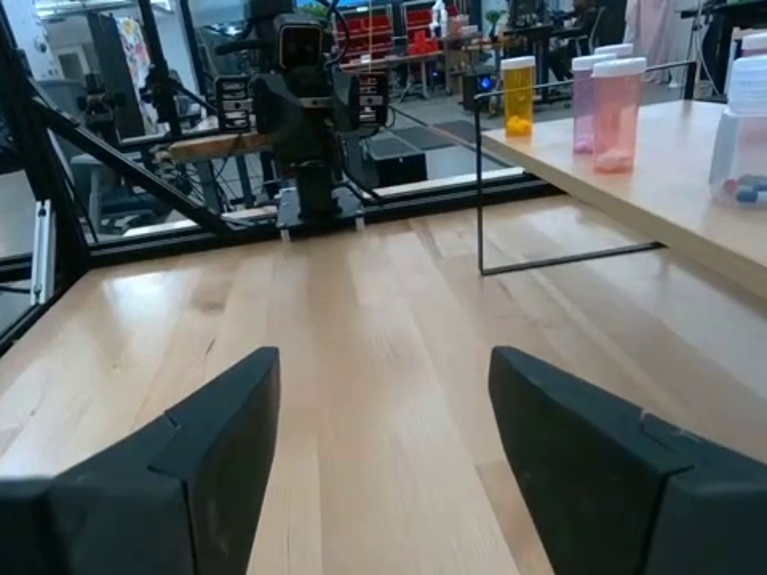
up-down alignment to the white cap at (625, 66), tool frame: Up: 0.07 m
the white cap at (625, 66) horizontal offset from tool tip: Right: 0.15 m
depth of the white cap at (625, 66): 0.28 m
